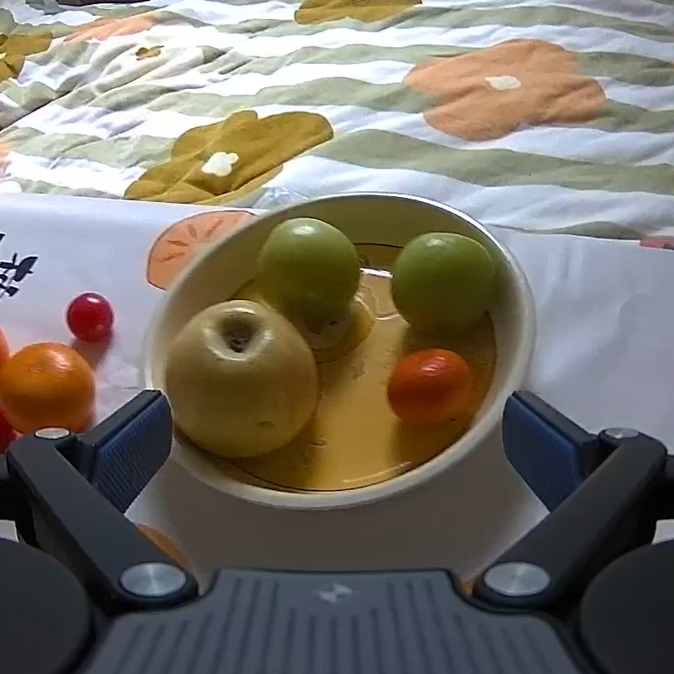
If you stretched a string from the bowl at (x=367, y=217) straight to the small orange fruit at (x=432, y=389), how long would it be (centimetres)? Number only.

13.9

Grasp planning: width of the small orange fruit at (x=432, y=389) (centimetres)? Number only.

3.9

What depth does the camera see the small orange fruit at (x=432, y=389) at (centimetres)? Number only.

26.5

